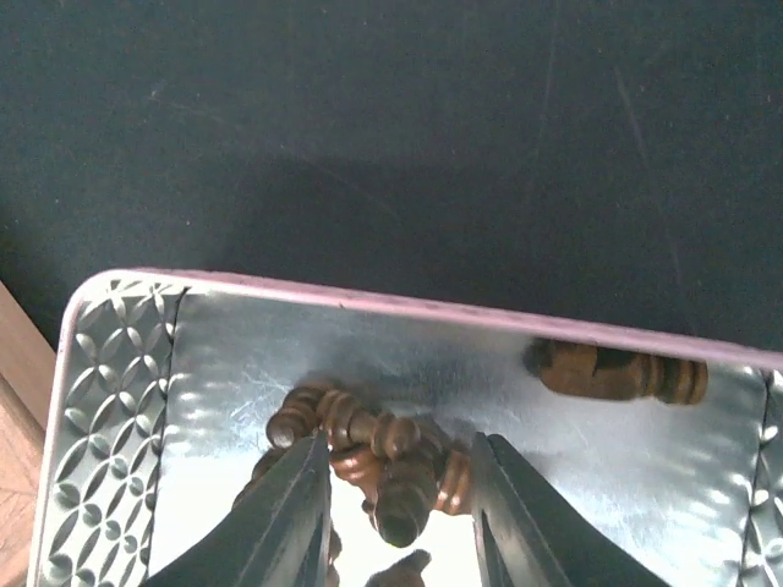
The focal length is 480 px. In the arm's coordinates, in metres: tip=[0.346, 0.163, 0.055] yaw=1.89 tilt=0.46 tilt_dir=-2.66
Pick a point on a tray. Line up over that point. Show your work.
Tray: at (178, 363)
Spot straight below the gripper: (408, 426)
Offset right in the image ~ -0.072 m
Offset up in the image ~ 0.013 m
Image right, in the arm's axes = (cos(yaw), sin(yaw)) = (cos(1.89), sin(1.89)) = (-0.314, 0.949)
Image up, in the arm's axes = (-sin(yaw), cos(yaw)) = (-0.949, -0.314)
Move = offset right * image right + offset up * image up = -0.072 * (-0.314, 0.949) + 0.013 * (-0.949, -0.314) = (0.010, -0.072) m
New position = tip + move = (0.346, 0.163) + (0.010, -0.072) = (0.356, 0.091) m
Distance to move = sqrt(0.010**2 + (-0.072)**2) = 0.073 m
Lined up before moving (within 0.02 m)? 0.073 >= 0.02, so no
